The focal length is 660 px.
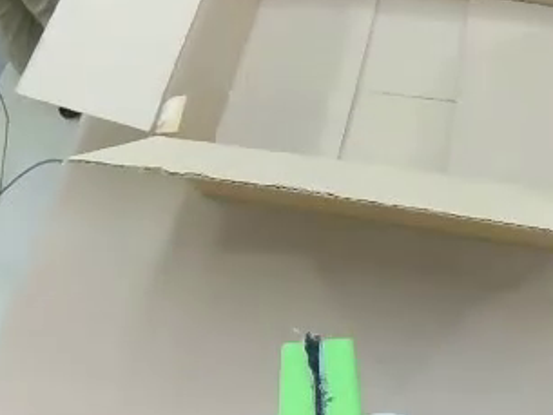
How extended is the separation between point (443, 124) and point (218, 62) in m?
0.215

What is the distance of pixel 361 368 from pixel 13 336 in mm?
327

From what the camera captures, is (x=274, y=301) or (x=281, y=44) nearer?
(x=274, y=301)

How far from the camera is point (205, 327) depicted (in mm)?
549

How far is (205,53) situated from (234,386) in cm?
28.9

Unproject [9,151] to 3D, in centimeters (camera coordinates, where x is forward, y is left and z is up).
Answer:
(181.6, 78.1, 16.2)

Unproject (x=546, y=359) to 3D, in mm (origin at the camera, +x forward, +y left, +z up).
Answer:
(477, -212, -120)

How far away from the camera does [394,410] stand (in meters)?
0.490

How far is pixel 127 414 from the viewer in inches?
21.00

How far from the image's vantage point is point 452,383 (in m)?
0.488

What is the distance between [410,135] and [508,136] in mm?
88

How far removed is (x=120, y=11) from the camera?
1.757 ft

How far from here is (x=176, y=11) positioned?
539 millimetres

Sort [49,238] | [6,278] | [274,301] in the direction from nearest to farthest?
[274,301]
[49,238]
[6,278]

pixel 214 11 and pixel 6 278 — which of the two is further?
pixel 6 278

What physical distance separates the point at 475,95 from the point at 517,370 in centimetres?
24.9

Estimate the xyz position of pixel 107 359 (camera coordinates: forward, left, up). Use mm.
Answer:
(556, 148, -135)

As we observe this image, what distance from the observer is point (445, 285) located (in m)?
0.519

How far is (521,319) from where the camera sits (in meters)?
0.494

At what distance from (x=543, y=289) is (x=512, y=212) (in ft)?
0.630

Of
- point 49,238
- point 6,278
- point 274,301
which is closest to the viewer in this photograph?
point 274,301

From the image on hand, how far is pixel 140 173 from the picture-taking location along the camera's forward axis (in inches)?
24.47
